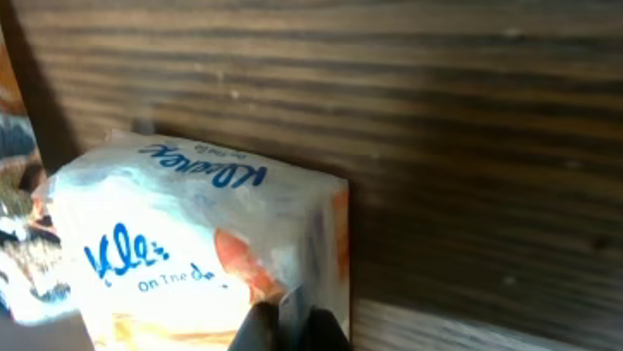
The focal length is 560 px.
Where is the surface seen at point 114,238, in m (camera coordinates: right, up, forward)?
(-0.035, -0.011, 0.100)

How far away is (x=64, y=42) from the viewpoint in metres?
0.11

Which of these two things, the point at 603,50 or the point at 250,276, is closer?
the point at 603,50

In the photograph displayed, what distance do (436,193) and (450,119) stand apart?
1.3 centimetres

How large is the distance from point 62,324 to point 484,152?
0.17m

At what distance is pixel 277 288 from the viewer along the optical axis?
0.09 m

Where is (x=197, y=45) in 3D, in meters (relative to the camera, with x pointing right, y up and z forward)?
(-0.020, 0.022, 0.095)

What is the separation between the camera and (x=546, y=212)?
0.08m

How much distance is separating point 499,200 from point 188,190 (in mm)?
49

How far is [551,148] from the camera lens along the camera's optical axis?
71 millimetres

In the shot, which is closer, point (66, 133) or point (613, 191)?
point (613, 191)

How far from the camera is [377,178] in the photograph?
0.288ft

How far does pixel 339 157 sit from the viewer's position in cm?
9.0

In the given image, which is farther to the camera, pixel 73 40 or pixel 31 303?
pixel 31 303

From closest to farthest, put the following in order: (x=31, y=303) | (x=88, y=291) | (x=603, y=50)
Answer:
1. (x=603, y=50)
2. (x=88, y=291)
3. (x=31, y=303)

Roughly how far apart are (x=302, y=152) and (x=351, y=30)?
0.080ft

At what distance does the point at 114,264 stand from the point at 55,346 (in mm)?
124

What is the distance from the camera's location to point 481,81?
0.07 meters

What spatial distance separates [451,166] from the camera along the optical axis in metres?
0.08

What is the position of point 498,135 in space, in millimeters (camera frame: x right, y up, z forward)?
(25, 5, 74)

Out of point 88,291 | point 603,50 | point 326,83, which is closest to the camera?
point 603,50

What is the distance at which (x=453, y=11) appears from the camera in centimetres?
6.8

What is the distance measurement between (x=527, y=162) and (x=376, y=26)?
0.03 meters
